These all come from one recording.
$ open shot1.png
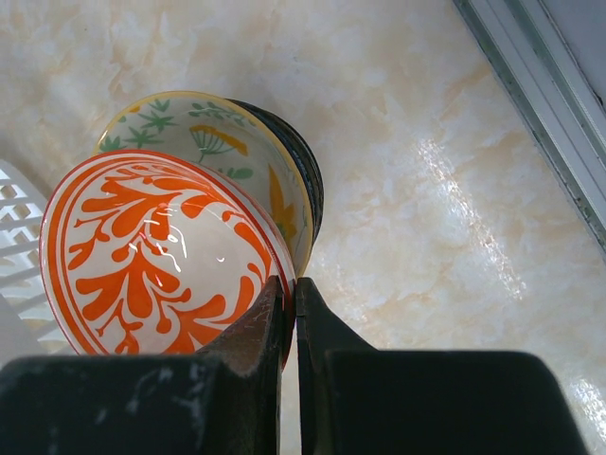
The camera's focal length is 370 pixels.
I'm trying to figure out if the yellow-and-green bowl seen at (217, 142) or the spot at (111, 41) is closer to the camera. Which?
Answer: the yellow-and-green bowl seen at (217, 142)
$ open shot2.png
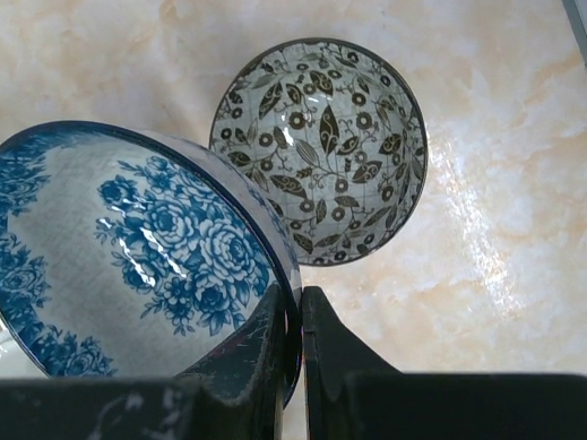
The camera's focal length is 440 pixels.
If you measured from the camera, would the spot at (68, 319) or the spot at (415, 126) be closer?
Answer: the spot at (68, 319)
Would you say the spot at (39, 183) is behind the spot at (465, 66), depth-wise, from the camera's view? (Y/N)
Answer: N
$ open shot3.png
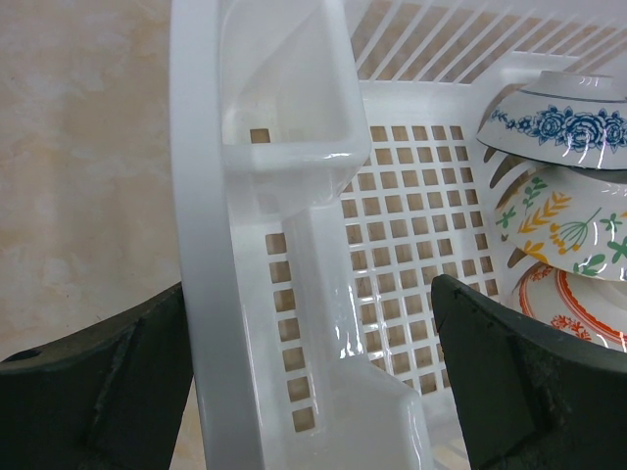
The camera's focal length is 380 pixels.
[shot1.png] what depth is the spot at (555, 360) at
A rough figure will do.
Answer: 11 inches
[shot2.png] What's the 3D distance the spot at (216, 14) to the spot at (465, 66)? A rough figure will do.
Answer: 7 inches
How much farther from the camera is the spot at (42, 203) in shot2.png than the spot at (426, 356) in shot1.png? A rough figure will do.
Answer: 5 inches
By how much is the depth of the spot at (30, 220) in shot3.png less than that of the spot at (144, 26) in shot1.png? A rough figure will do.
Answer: 2 inches
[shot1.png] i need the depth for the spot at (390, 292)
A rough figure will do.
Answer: 12 inches
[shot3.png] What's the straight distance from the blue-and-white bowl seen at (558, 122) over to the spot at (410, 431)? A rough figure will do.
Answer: 9 inches
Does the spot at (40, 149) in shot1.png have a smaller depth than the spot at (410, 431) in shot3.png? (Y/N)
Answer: N
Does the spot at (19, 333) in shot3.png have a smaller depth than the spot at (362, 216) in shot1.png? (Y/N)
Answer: Y
